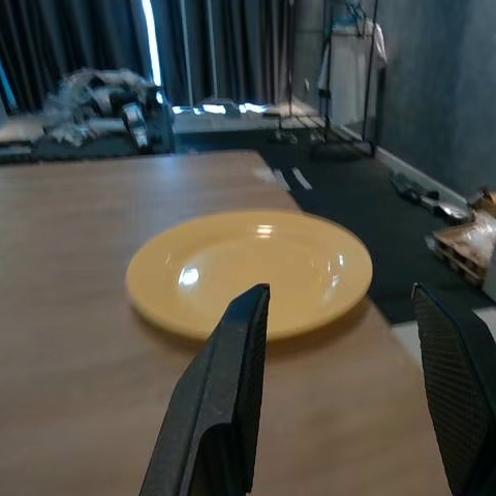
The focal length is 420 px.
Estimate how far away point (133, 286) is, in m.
0.353
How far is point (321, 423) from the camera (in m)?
0.258
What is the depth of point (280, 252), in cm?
41.5
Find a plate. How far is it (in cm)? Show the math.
Location: (249, 271)
Edges: (126, 275), (372, 275)
Apparent size = 372 − 126 = 246 px
Actual size ≈ 21.4 cm
Distance = focal length × actual size / apparent size = 420 × 21.4 / 246 = 36.5 cm
